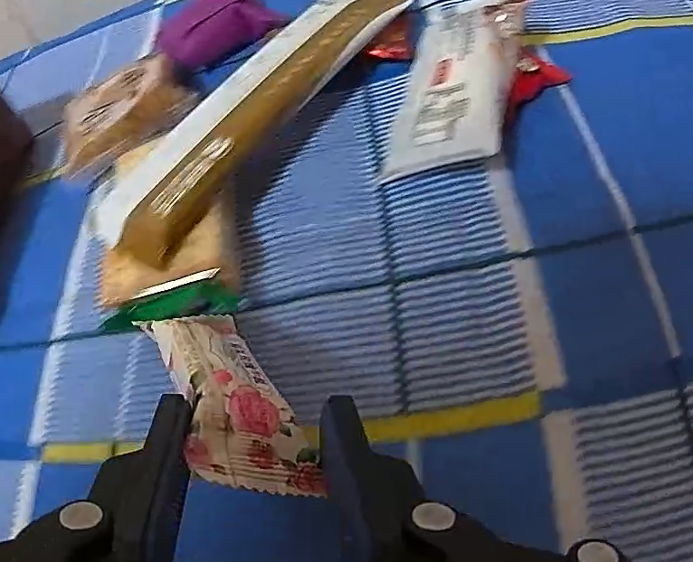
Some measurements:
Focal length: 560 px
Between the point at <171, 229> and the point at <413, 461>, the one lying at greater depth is the point at <171, 229>.
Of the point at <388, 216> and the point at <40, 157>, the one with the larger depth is the point at <40, 157>.
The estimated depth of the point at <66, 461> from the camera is 16.7 centimeters.
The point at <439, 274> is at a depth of 17.3 centimeters.
